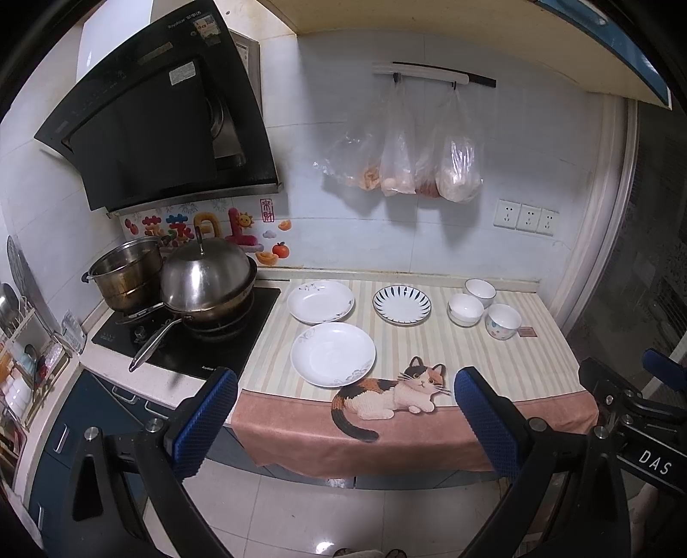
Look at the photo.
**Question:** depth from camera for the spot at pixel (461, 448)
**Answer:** 0.465 metres

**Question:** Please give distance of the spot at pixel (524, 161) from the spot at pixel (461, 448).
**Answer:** 0.813 metres

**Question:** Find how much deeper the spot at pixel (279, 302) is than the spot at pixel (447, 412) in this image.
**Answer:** 0.327 metres

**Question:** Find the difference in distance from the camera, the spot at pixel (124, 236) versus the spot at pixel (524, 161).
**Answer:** 0.307 metres

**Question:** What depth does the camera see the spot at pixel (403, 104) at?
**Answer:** 0.537 metres

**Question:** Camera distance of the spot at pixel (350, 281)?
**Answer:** 0.923 metres

